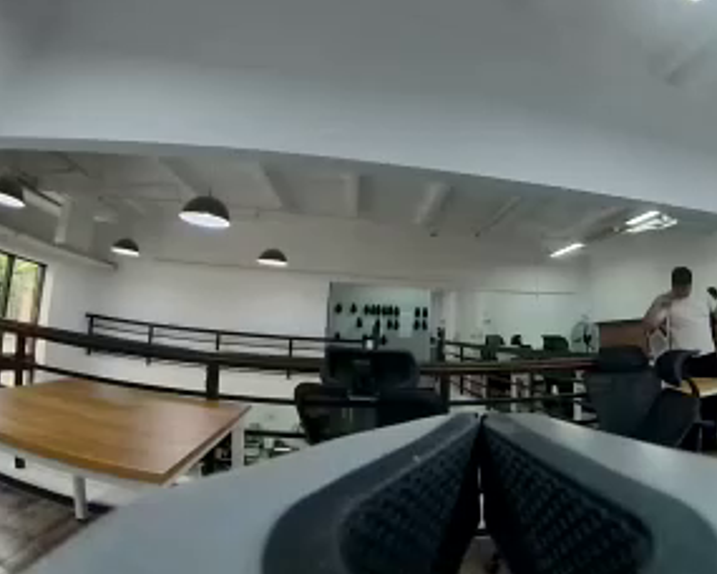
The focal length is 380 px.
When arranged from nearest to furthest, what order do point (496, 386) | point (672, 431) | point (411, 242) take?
point (672, 431) < point (496, 386) < point (411, 242)

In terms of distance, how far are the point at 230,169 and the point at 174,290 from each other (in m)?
2.371

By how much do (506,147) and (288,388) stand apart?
4.472 m

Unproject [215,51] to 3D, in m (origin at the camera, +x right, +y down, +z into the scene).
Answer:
(-1.077, -1.555, 2.372)

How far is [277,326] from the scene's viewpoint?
6.628m

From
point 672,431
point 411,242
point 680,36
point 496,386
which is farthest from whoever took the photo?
point 411,242

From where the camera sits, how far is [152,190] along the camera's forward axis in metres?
5.969

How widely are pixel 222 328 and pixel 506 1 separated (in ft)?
20.491

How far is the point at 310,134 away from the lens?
2.290 metres

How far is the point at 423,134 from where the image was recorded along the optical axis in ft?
7.501

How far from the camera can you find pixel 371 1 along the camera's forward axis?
2.404m

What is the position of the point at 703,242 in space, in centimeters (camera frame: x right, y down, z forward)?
(510.1, -51.6, 412.4)

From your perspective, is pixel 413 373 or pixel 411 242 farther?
pixel 411 242

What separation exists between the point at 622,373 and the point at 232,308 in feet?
19.600

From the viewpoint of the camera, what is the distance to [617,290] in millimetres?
5695

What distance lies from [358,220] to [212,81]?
4189 millimetres

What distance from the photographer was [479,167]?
88.88 inches

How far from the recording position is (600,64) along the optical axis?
7.710 ft

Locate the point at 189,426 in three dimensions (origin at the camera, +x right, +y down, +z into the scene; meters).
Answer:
(-0.668, 0.543, 1.496)

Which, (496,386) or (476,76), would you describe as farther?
(496,386)

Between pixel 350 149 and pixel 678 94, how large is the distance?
302.6 cm

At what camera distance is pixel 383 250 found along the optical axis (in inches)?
252.64

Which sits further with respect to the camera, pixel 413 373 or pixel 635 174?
pixel 635 174
